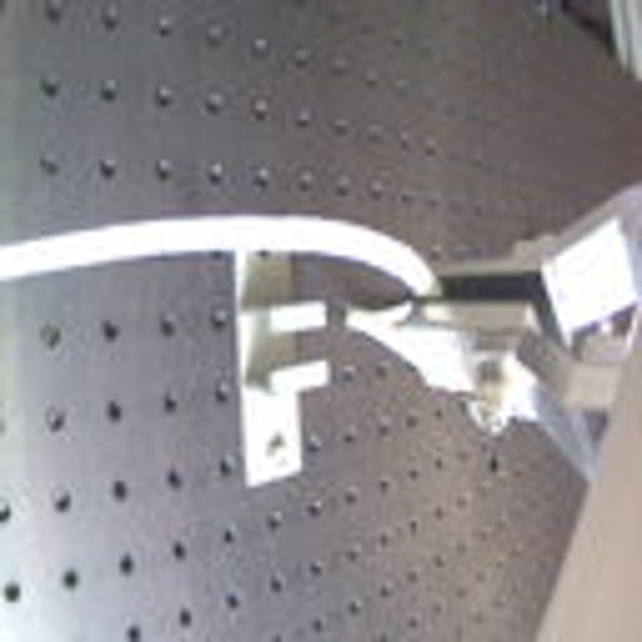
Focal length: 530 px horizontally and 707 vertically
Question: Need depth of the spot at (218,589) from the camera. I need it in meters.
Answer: It's 0.228 meters away.

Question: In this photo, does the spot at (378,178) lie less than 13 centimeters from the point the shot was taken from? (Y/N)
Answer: N

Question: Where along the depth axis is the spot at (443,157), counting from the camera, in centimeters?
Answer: About 32.8 centimeters.

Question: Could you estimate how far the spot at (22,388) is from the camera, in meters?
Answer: The camera is 0.179 meters from the spot at (22,388).

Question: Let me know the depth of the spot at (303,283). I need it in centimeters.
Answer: Close to 25.9 centimeters.

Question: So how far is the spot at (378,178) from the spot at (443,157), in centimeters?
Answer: approx 6.3 centimeters

